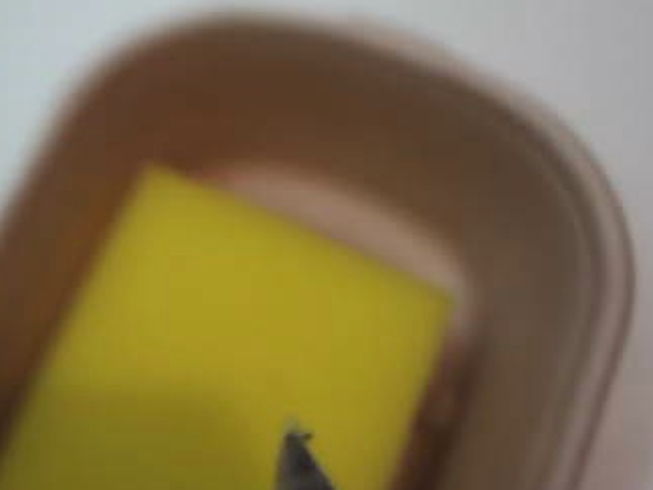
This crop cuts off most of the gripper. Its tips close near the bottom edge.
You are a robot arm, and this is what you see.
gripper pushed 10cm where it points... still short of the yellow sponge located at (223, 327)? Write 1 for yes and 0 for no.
0
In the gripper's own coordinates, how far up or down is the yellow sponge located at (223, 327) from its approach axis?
4.3cm down
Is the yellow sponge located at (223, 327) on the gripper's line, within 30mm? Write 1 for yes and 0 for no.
0
